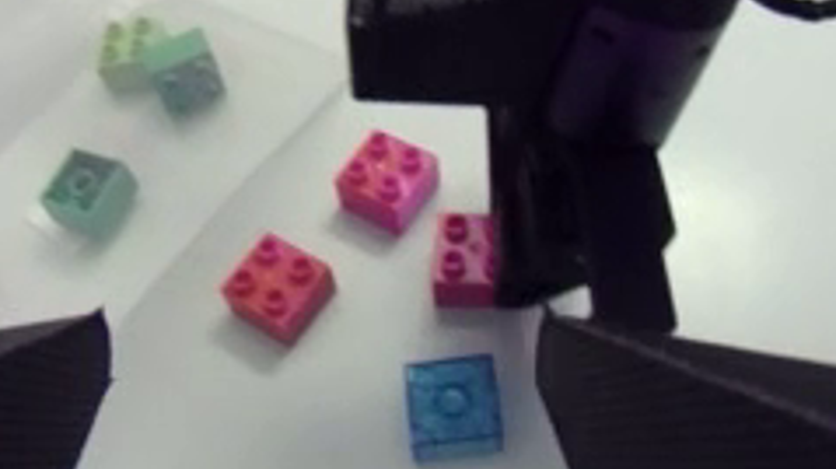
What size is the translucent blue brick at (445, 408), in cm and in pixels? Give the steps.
Actual size ~ 3.0 cm
Edges: (410, 413), (497, 402)
Apparent size = sqrt((497 - 410)**2 + (413 - 402)**2) = 88 px
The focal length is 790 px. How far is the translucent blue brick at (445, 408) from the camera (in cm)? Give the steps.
Depth = focal length * actual size / apparent size = 790 * 3.0 / 88 = 26.9 cm
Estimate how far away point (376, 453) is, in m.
0.27
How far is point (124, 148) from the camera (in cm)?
38.2
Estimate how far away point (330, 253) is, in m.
0.32
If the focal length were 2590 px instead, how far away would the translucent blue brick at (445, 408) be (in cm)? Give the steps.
Depth = focal length * actual size / apparent size = 2590 * 3.0 / 88 = 88.3 cm
